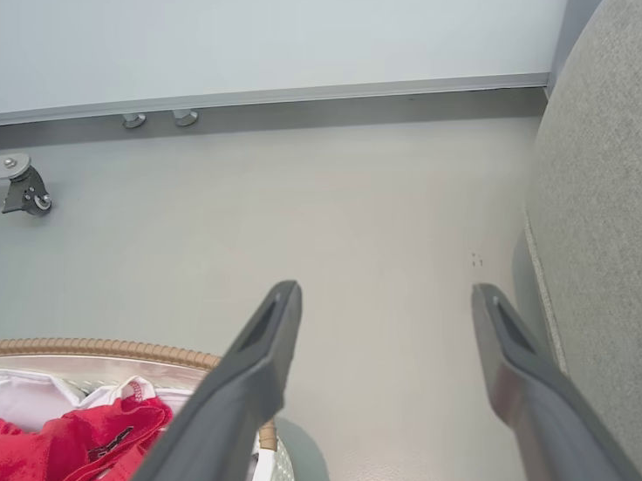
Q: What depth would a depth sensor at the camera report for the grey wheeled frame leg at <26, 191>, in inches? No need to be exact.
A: 24 in.
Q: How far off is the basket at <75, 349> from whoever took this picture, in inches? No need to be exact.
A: 13 in.
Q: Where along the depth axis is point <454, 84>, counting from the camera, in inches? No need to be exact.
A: 23 in.
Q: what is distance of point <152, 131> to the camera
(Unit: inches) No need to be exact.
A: 29 in.
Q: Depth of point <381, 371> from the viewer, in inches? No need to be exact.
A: 16 in.
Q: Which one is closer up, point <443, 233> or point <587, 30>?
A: Point <587, 30>.
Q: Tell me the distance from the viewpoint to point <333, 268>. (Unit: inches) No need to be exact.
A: 20 in.
